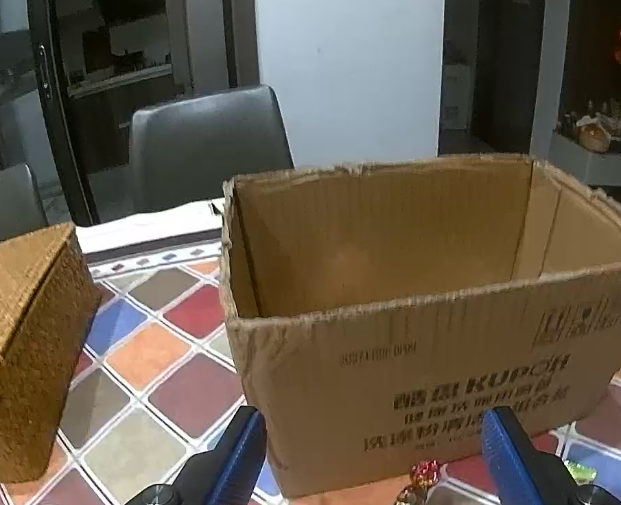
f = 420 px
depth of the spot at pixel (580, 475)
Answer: About 0.203m
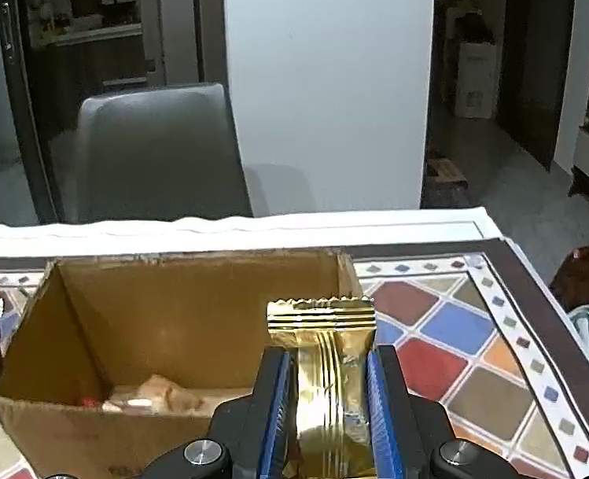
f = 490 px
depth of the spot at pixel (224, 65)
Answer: About 1.328m
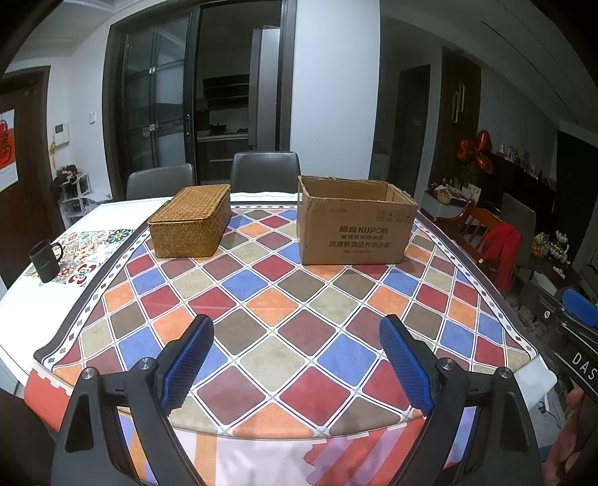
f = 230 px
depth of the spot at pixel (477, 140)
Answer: About 1.942m
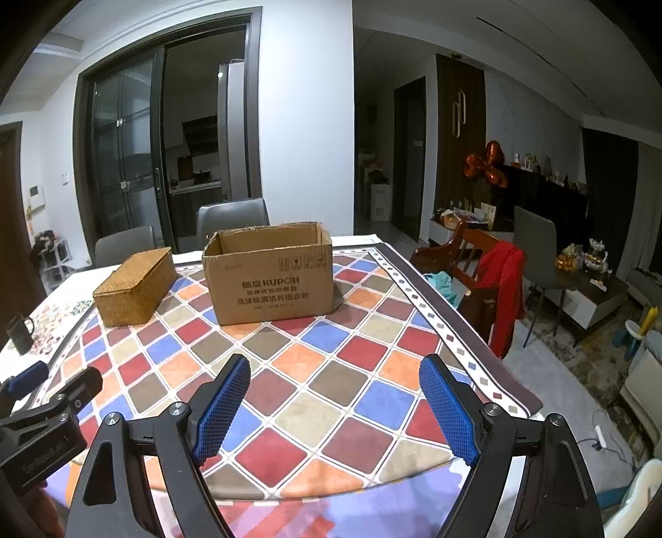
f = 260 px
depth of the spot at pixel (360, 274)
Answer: About 0.668m
